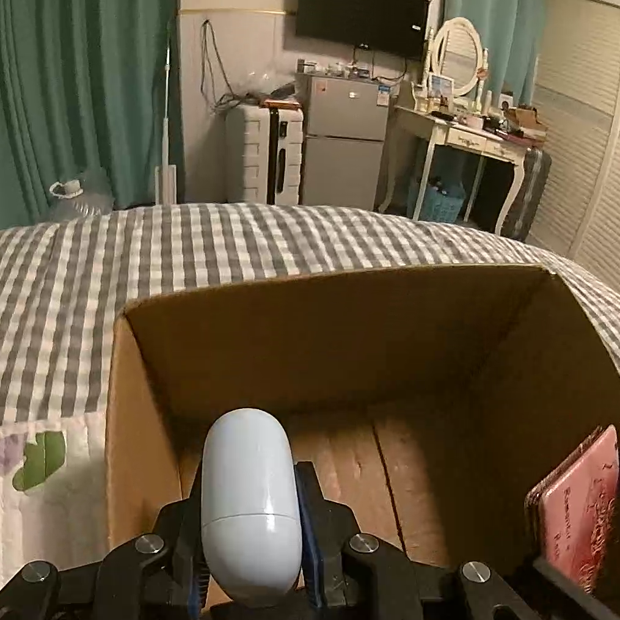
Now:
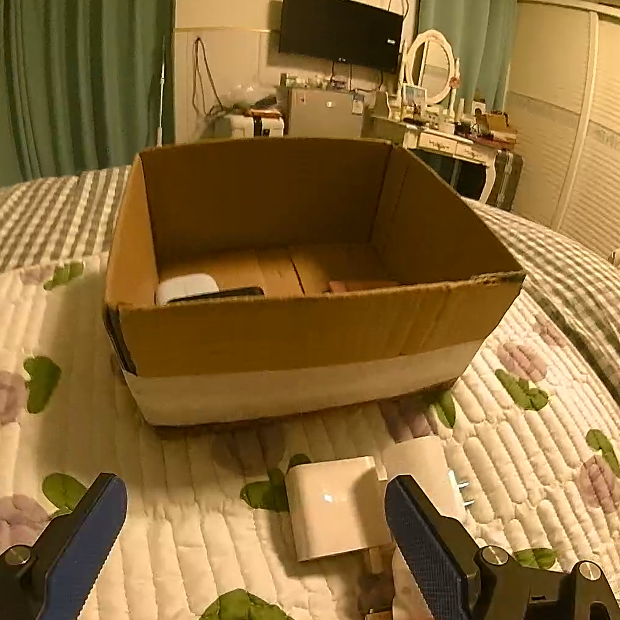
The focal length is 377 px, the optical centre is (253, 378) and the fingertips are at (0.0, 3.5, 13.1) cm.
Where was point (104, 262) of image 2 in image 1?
[95, 440]
